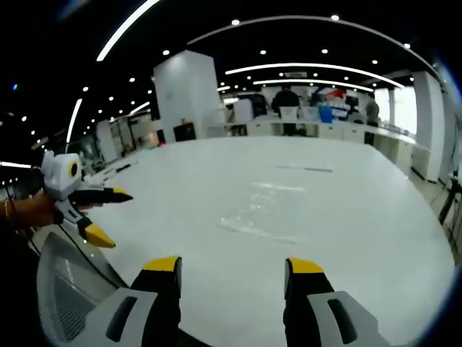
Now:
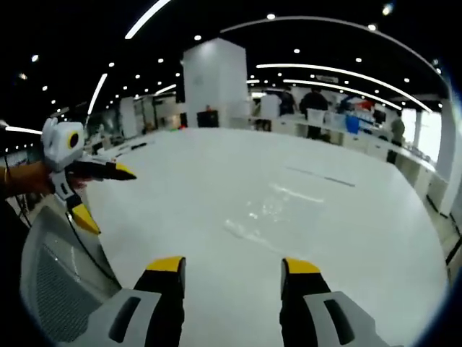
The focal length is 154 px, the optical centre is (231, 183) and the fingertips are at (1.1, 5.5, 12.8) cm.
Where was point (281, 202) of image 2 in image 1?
[267, 196]
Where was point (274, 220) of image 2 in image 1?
[263, 212]
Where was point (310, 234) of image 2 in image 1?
[298, 219]
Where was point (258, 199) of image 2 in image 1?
[245, 197]
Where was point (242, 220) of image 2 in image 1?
[233, 217]
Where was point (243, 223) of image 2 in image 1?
[235, 219]
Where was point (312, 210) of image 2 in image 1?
[297, 199]
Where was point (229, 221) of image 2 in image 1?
[223, 219]
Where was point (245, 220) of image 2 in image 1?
[236, 216]
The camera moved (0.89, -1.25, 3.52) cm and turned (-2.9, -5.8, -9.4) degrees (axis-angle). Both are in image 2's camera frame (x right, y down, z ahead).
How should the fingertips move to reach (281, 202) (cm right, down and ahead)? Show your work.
Match in image 1: (267, 196)
Lens distortion: small
Corrected for the turn = (267, 196) rotated by (2.9, 5.8, 9.4) degrees = (282, 196)
Disparity in y = 196 - 202 = -6 px, too small to triangulate
Depth ≈ 35.8 cm
Right of the camera ≈ 12.0 cm
Down from the camera ≈ 4.4 cm
Offset = (right, down, depth) - fingertips = (12.0, 4.4, 35.8) - (1.1, 5.5, 12.8) = (10.9, -1.1, 23.0) cm
Between the fingers? no
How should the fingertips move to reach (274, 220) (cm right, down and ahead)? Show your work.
Match in image 1: (263, 212)
Lens distortion: small
Corrected for the turn = (263, 212) rotated by (2.9, 5.8, 9.4) degrees = (275, 211)
Disparity in y = 211 - 220 = -9 px, too small to triangulate
Depth ≈ 30.3 cm
Right of the camera ≈ 8.9 cm
Down from the camera ≈ 7.5 cm
Offset = (right, down, depth) - fingertips = (8.9, 7.5, 30.3) - (1.1, 5.5, 12.8) = (7.8, 2.0, 17.5) cm
Between the fingers? no
